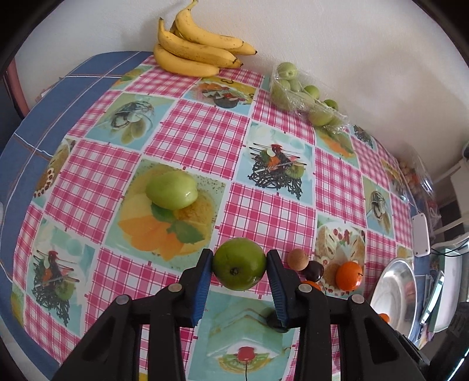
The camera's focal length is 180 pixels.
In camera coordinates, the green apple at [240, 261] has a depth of 4.1 in.
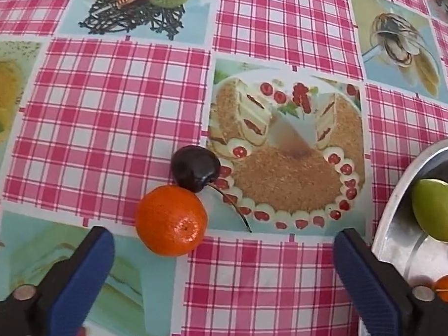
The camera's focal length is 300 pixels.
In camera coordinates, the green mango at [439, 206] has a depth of 6.4 in.
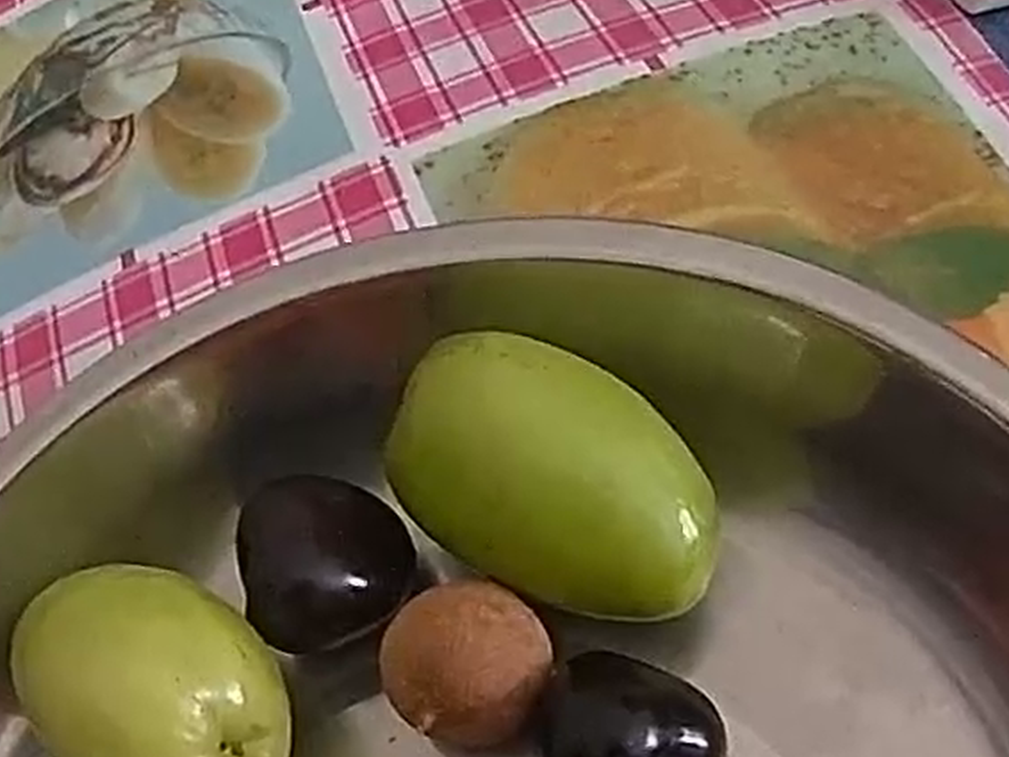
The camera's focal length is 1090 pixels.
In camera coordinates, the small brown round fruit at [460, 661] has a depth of 6.0 in.
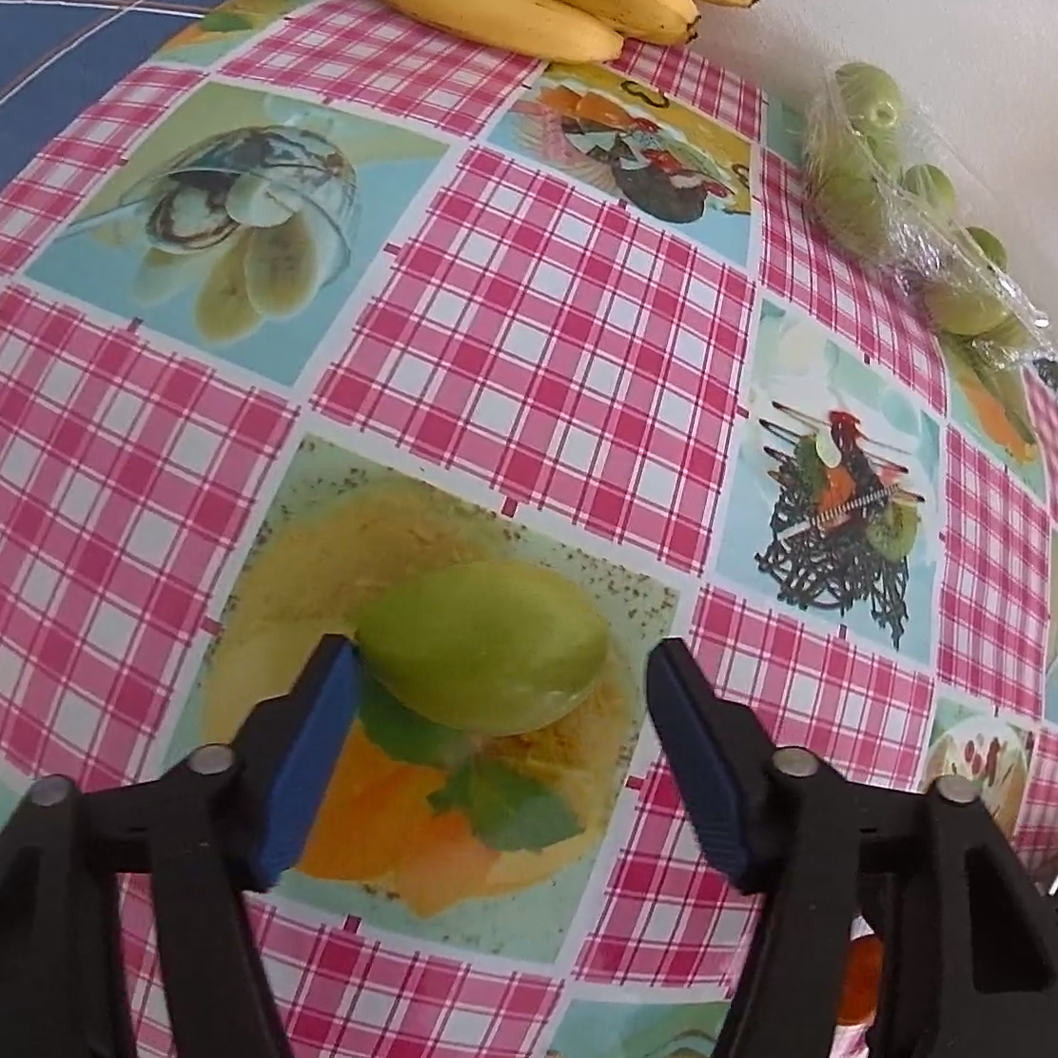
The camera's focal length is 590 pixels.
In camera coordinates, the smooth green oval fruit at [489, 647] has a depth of 4.5 in.
